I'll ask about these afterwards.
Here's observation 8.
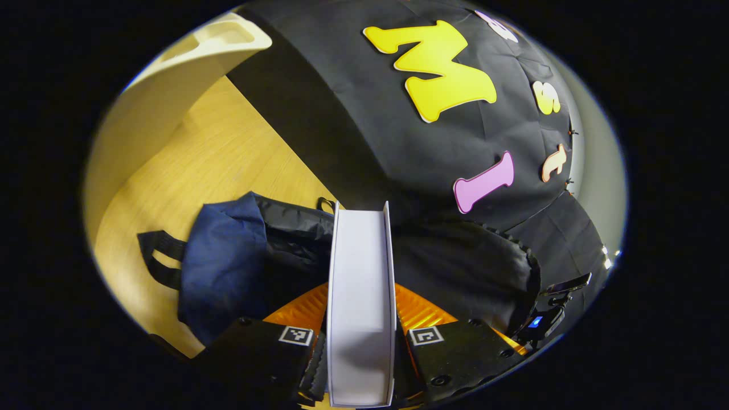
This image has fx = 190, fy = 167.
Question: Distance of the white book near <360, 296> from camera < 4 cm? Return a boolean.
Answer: false

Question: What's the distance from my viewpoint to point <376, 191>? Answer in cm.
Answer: 55.4

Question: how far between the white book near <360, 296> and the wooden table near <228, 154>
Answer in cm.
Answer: 31.4

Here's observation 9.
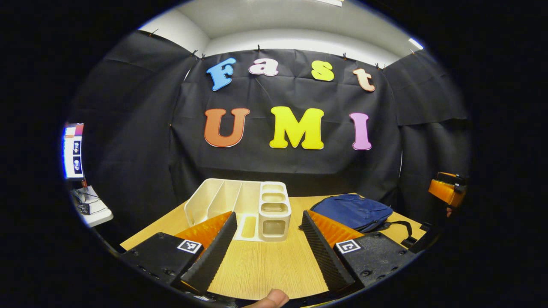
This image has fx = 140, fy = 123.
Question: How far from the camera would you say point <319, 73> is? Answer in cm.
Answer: 80.2

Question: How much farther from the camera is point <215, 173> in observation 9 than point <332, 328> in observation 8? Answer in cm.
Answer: 72.0

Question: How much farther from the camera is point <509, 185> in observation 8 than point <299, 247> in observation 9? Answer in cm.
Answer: 24.1

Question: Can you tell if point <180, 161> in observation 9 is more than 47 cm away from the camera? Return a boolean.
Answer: true

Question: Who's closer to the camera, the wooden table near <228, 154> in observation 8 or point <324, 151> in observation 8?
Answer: wooden table near <228, 154> in observation 8

